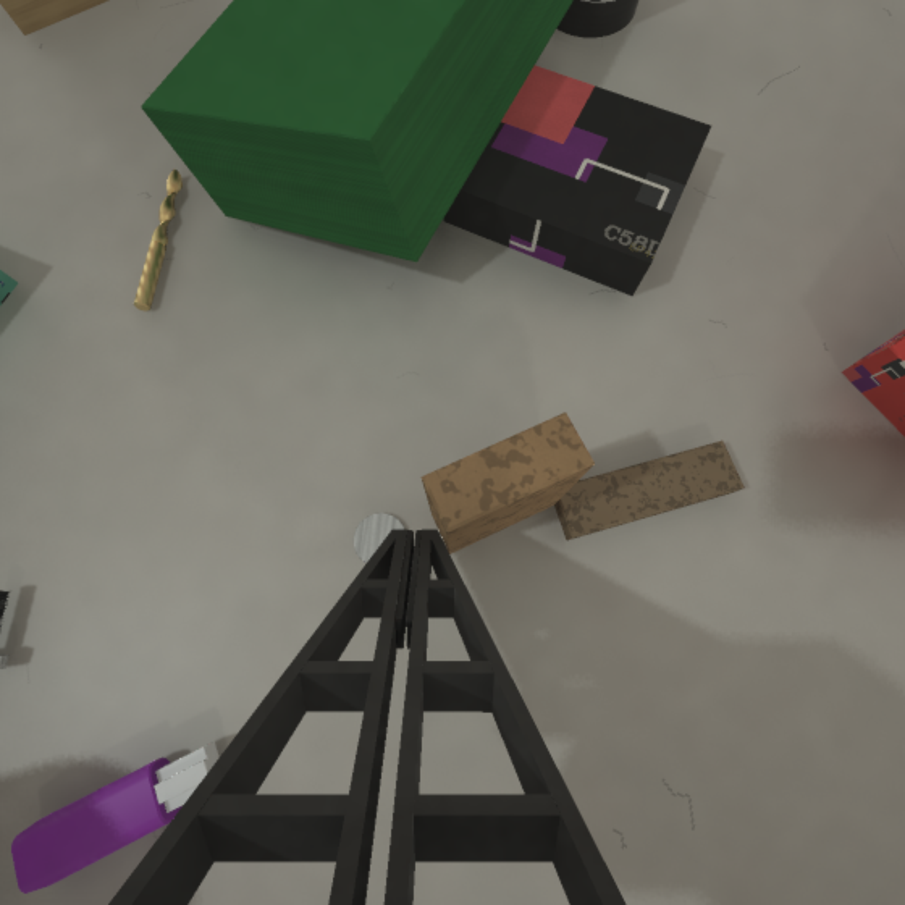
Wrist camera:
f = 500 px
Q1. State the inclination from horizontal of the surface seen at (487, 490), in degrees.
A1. 0°

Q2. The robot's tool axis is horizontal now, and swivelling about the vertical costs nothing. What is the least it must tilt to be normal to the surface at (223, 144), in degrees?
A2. 0°

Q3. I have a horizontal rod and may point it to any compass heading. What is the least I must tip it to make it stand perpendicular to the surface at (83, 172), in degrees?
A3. 90°

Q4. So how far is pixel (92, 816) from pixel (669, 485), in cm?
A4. 19.9 cm

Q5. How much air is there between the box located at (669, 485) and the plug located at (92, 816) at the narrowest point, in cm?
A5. 12.8 cm

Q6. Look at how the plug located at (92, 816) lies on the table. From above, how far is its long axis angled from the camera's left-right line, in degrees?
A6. 26°

